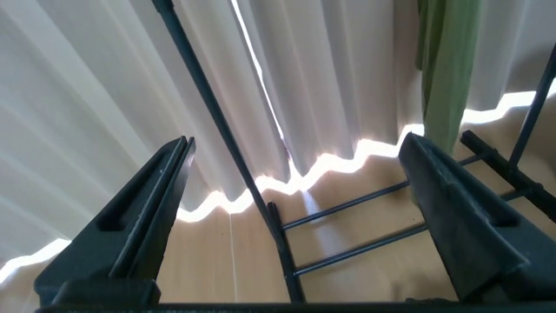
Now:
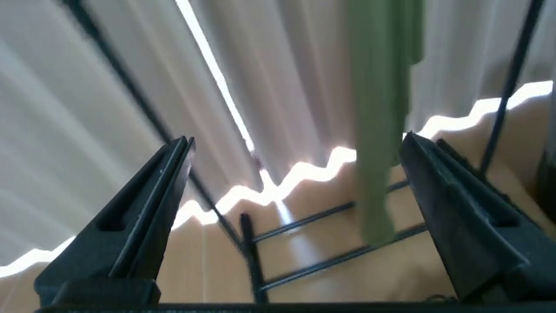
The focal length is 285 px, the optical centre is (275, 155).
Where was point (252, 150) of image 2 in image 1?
[283, 139]
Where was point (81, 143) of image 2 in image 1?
[120, 128]
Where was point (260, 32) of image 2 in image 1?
[301, 21]
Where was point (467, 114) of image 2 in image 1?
[495, 107]
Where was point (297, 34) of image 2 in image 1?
[336, 23]
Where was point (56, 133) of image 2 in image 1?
[98, 118]
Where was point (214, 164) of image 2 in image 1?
[245, 153]
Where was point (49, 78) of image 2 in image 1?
[97, 63]
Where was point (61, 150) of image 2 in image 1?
[100, 136]
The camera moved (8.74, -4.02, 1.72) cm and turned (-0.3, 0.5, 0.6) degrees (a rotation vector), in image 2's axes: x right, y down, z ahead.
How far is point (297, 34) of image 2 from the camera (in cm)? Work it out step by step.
Same point in image 1: (336, 23)
Lens distortion: small
Without the rotation = (336, 23) rotated by (0.3, -0.5, -0.6) degrees = (332, 21)
Shift in x = 332 - 297 = 35 px
Pixels from centre = 332 - 275 = 57 px
Depth = (focal length * move right - pixels from centre * move ahead) / shift = (285 * 8.74 - 57 * 1.72) / 35 = (2490.9 - 98.04) / 35 = 2392.86 / 35 = 68.4 cm
